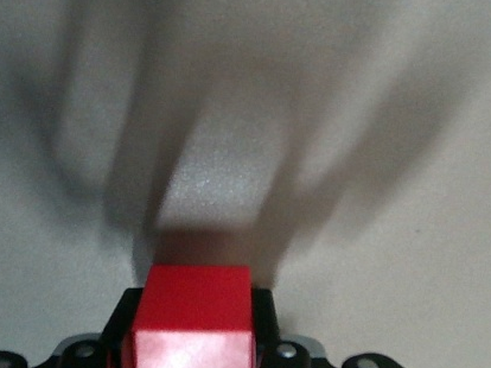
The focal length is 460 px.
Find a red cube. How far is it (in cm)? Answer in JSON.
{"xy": [192, 323], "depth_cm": 12.9}
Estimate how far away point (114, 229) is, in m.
0.16
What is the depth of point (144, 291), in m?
0.14
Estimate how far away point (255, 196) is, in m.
0.15
